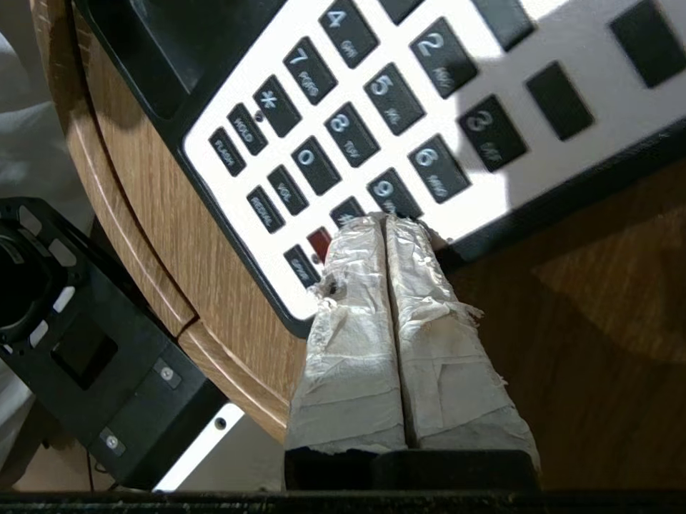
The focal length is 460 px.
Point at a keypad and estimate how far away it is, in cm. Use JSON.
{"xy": [389, 93], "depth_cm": 10.9}
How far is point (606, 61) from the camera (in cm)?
8.5
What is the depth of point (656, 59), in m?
0.081
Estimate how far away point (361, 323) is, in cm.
9.1
